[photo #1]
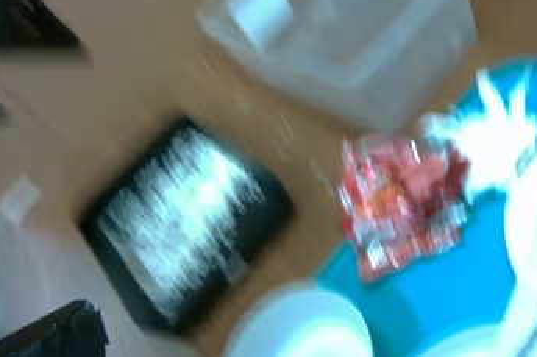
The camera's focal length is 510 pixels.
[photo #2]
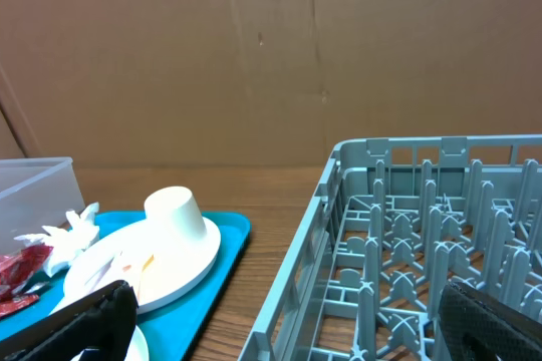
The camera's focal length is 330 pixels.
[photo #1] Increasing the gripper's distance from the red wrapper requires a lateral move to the left.
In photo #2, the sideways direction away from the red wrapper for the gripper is right.
